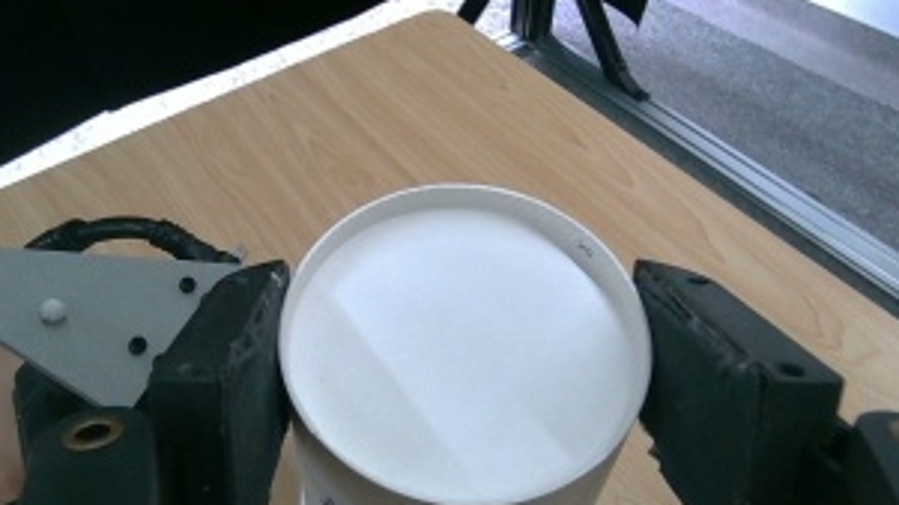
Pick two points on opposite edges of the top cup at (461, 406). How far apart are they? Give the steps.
Actual size ≈ 4.3 cm
Opposite edges: (294, 406), (640, 406)
Apparent size = 640 − 294 = 346 px
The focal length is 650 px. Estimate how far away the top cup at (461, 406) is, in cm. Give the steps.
Depth = focal length × actual size ÷ apparent size = 650 × 4.3 ÷ 346 = 8.1 cm
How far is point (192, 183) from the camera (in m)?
0.498
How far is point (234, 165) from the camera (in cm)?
50.7
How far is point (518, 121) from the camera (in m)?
0.518
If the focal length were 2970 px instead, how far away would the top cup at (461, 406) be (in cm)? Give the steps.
Depth = focal length × actual size ÷ apparent size = 2970 × 4.3 ÷ 346 = 36.9 cm
